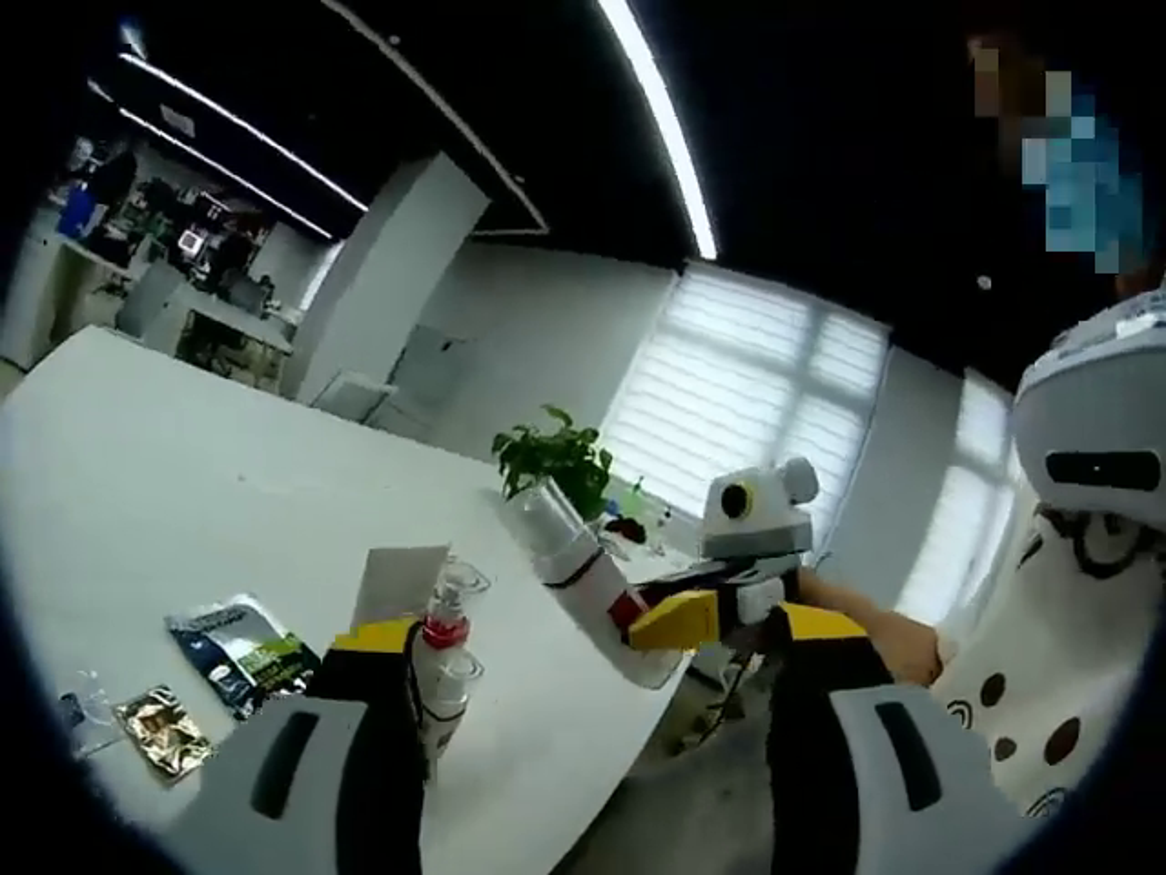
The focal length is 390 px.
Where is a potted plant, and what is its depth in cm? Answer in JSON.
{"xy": [532, 454], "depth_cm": 109.1}
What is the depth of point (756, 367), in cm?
250.3
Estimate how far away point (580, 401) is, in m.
2.872
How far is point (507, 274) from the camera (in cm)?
347.5
